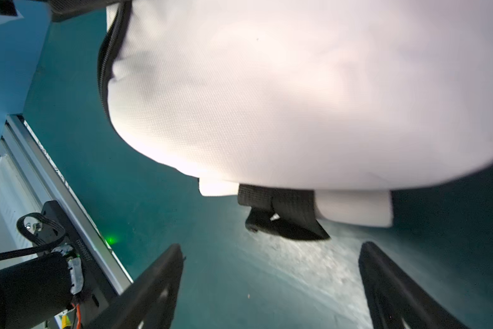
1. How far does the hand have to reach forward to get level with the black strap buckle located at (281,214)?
1.2 in
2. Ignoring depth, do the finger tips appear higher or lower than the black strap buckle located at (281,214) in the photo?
lower
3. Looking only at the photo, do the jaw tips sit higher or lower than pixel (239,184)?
lower
